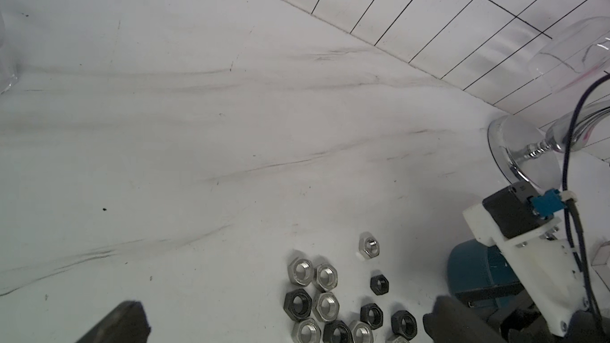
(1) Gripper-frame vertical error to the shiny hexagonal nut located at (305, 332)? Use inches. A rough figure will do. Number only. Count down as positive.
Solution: +8
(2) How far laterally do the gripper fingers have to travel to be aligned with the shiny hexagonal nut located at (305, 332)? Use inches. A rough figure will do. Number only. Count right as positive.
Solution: +1
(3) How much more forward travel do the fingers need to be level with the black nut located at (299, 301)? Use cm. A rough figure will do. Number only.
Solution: 13
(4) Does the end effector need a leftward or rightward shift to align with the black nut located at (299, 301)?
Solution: right
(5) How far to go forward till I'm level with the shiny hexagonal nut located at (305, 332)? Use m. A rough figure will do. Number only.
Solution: 0.11
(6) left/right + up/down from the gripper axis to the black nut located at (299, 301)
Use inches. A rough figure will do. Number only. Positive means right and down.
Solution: +1, +7
